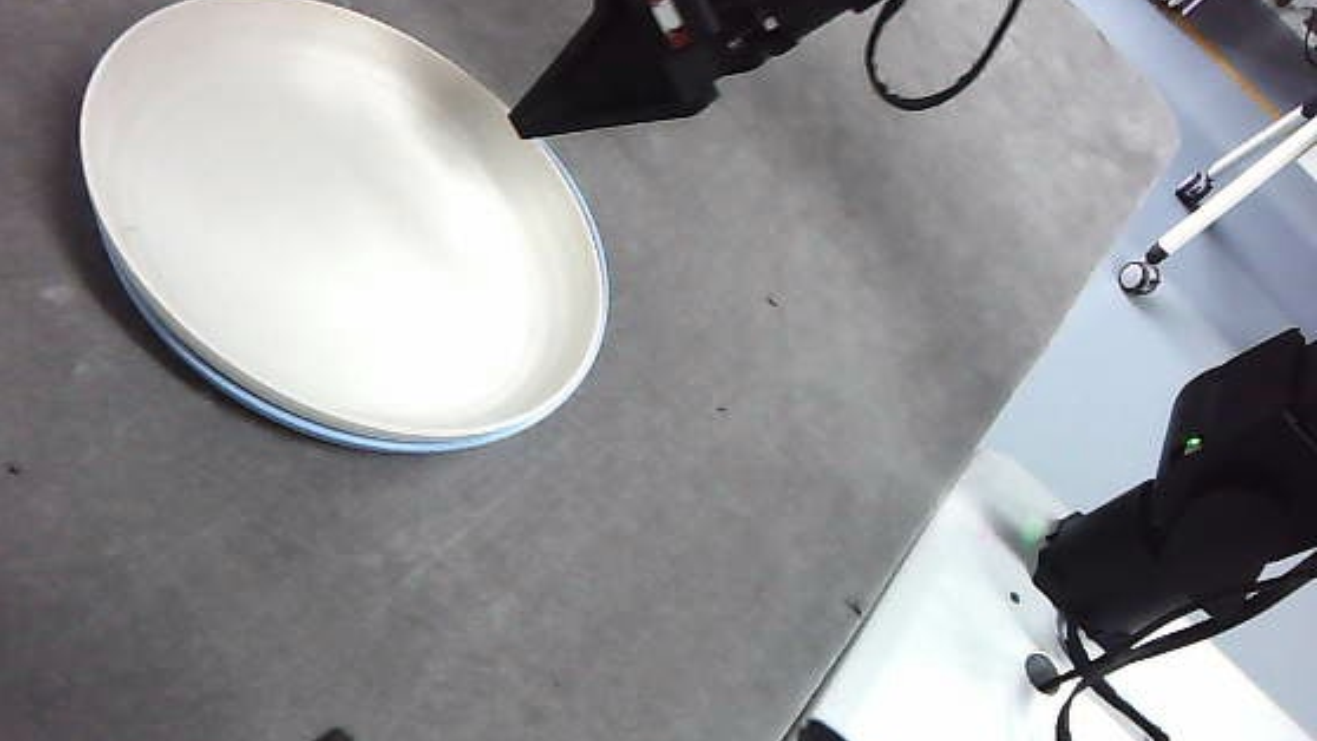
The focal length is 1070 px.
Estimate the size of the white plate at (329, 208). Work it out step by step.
Real span: about 20.7 cm
Edges: (98, 70), (584, 374)
Span in pixels = sqrt((584 - 98)^2 + (374 - 70)^2) = 573 px
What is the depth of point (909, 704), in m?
0.465
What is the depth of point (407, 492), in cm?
40.1
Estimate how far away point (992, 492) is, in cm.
55.1
